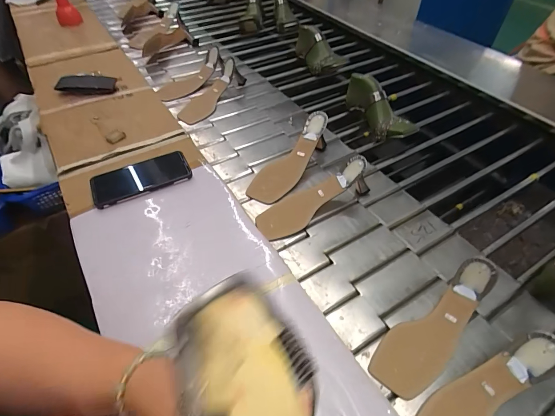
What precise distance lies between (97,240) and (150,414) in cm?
33.4

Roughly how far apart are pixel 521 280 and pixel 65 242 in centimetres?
99.8

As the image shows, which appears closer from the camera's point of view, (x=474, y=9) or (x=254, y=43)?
(x=254, y=43)

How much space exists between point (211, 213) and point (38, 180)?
54.8 centimetres

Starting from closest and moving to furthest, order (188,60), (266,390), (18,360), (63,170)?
(266,390) → (18,360) → (63,170) → (188,60)

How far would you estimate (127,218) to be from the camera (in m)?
0.53

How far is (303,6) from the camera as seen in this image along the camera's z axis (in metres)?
1.20

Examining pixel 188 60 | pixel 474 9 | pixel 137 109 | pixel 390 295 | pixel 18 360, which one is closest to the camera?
pixel 18 360

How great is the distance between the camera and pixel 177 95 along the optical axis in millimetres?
841

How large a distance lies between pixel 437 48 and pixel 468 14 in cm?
63.4

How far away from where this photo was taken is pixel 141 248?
1.663ft

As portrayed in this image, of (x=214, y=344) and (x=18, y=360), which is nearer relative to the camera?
(x=214, y=344)

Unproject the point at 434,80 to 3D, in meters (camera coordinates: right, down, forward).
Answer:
(0.442, -0.359, 0.914)

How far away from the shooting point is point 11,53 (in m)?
1.47

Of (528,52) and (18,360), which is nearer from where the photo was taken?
(18,360)

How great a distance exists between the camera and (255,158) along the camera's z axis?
0.69 meters

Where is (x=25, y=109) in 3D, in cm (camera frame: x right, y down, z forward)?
(-66.1, -26.0, 85.0)

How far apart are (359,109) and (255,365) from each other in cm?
70.9

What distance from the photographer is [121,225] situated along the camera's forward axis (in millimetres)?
522

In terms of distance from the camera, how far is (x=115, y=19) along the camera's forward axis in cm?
118.8

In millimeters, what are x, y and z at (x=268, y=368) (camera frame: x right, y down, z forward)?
(-5, 95, 190)

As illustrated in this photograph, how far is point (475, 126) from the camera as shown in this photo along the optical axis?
784 mm

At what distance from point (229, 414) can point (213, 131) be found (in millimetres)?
658
